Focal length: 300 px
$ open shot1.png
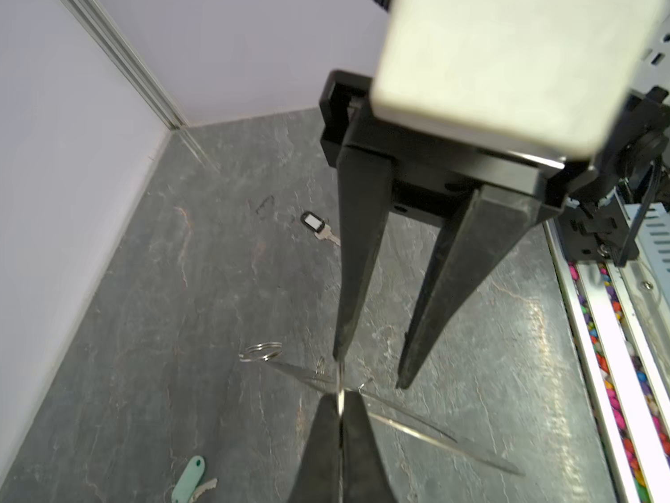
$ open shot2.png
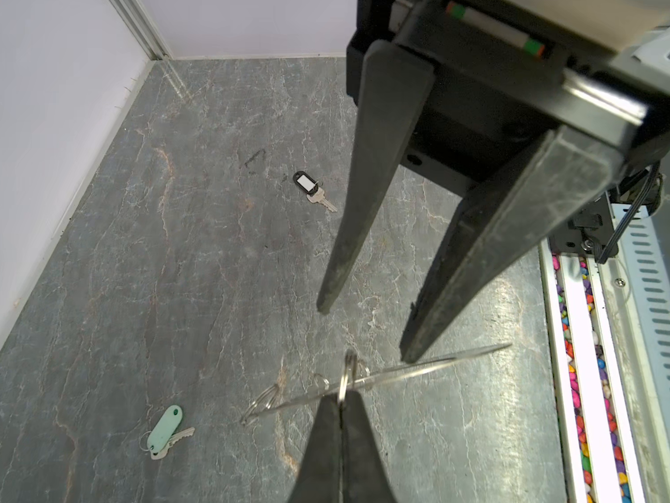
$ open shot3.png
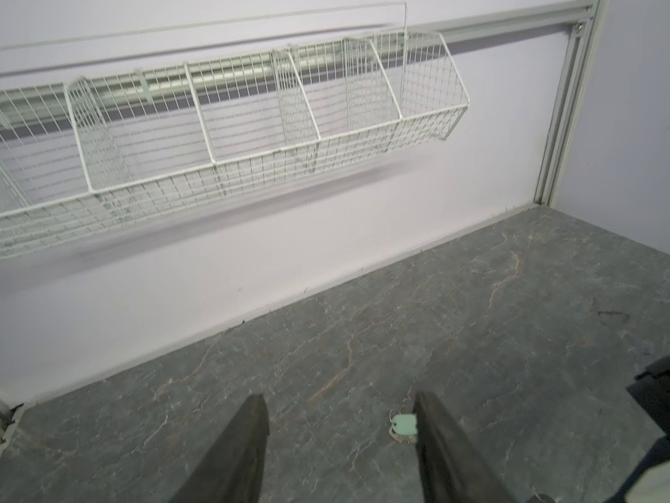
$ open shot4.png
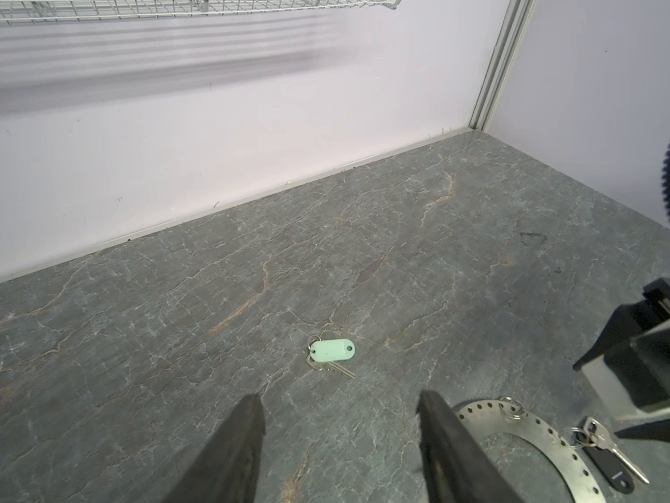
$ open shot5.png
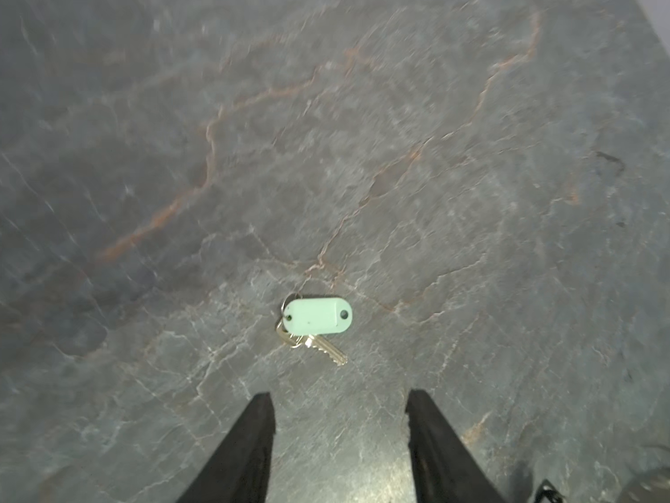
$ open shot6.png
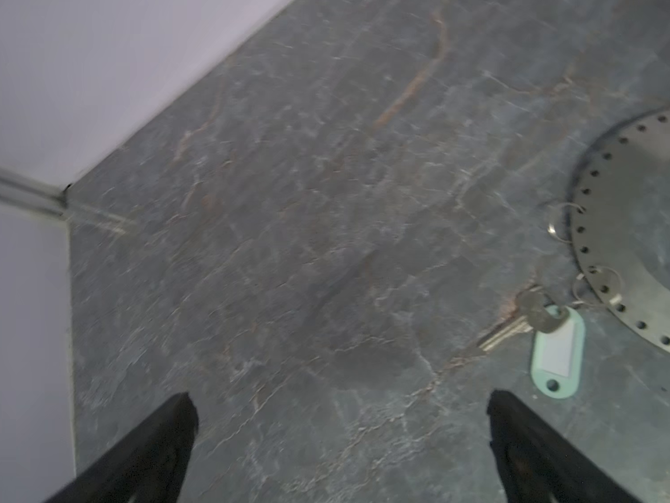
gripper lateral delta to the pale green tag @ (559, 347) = 13 centimetres right
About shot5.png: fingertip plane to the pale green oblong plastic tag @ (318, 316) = 10 centimetres
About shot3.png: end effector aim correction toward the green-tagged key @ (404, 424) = 9 centimetres right; 27 centimetres down
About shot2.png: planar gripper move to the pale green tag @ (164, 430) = 20 centimetres left; 25 centimetres down
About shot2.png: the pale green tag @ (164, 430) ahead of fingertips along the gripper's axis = 16 centimetres
